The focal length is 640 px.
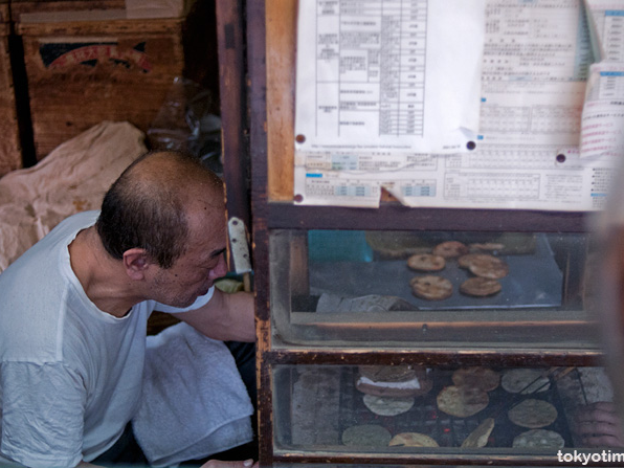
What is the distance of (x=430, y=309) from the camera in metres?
1.20

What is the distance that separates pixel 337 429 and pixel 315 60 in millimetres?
708

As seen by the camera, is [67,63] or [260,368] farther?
[67,63]

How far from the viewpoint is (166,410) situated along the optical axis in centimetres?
203

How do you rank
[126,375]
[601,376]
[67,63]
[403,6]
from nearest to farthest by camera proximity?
[403,6], [601,376], [126,375], [67,63]

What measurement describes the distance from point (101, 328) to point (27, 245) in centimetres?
101

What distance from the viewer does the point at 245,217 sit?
1084mm

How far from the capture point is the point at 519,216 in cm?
104

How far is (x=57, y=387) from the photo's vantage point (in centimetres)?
149

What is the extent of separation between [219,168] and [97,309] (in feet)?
3.82

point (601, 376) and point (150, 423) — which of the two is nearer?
point (601, 376)

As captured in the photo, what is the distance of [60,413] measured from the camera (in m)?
1.50

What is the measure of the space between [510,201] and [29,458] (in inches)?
48.3

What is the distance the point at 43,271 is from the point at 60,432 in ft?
1.29

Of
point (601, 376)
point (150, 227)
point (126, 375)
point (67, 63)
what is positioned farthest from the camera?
point (67, 63)

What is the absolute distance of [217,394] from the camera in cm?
203

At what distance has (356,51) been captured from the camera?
3.21 feet

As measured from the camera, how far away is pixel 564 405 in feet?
4.06

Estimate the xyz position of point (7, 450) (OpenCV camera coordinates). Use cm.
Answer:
(-72, 51, 151)

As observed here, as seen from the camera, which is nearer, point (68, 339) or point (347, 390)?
point (347, 390)

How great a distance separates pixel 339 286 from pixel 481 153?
0.38m

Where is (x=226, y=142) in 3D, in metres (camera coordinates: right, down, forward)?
(-0.14, -0.15, 1.04)

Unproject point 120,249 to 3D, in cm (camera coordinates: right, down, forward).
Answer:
(-47, 4, 156)
